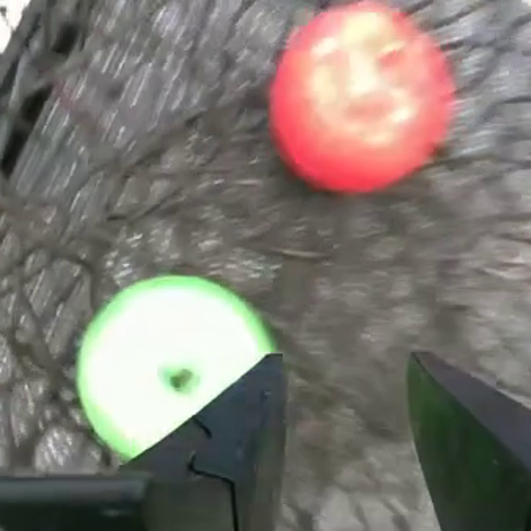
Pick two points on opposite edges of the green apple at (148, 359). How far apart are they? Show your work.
Actual span ≈ 7.0 cm
Edges: (85, 410), (231, 293)
Span in pixels = √((231 − 85)² + (410 − 293)²) = 187 px
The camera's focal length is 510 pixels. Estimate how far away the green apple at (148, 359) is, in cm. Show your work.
Depth = focal length × actual span ÷ span in pixels = 510 × 7.0 ÷ 187 = 19.1 cm
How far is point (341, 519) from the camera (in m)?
0.264
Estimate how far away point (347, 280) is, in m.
0.281
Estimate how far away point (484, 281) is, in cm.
30.0
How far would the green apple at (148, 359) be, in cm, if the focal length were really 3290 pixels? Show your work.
Depth = focal length × actual span ÷ span in pixels = 3290 × 7.0 ÷ 187 = 123.2 cm
